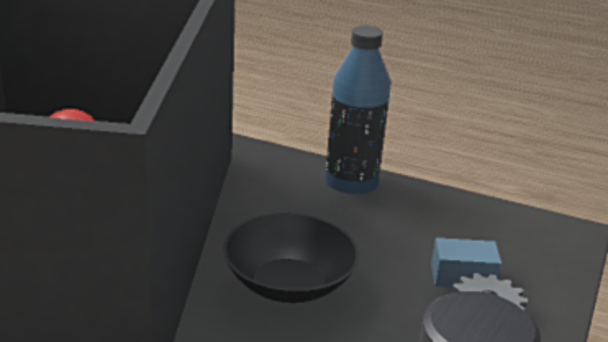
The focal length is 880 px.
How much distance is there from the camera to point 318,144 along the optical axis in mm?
2962

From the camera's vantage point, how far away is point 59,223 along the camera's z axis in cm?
56.7

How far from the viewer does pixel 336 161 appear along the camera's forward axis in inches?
35.62

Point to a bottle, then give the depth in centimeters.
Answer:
[358,115], 87.1 centimeters

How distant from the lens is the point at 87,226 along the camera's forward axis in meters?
0.567

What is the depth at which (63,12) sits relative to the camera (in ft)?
2.919

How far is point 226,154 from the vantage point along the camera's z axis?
0.923m

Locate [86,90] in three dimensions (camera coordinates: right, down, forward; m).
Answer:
(-0.231, -0.085, 0.930)

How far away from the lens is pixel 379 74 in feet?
2.831

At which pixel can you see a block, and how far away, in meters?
(462, 261), 0.771 meters

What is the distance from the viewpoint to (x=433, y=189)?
935 millimetres
